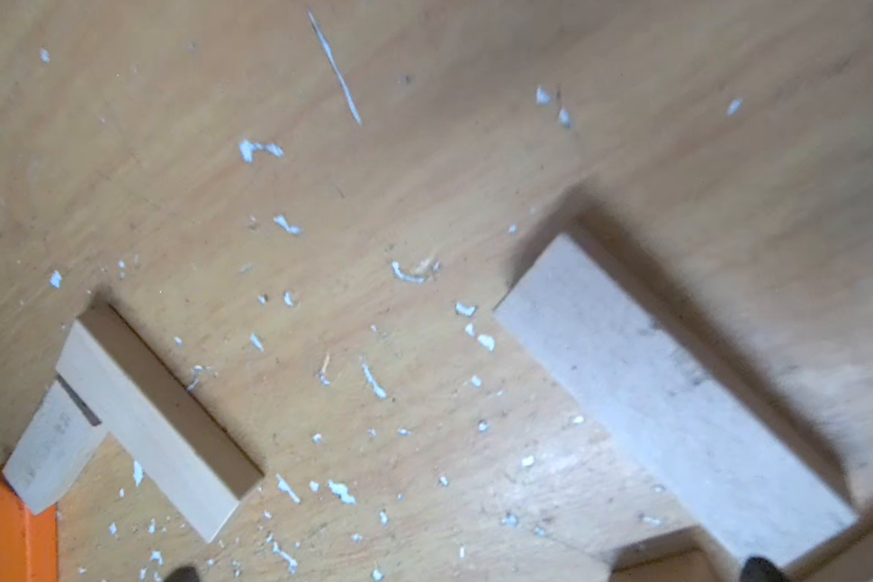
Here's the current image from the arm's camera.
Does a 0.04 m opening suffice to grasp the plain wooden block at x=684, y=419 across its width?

Yes

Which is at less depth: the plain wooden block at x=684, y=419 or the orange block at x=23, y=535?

The nearer one is the plain wooden block.

